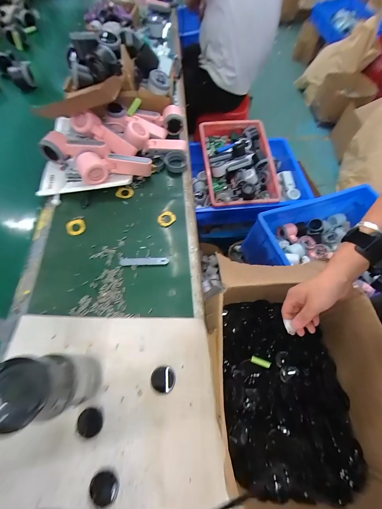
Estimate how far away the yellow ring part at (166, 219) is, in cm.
48.7
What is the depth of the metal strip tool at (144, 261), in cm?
43.6
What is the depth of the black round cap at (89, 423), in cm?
31.0
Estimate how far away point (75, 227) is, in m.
0.467
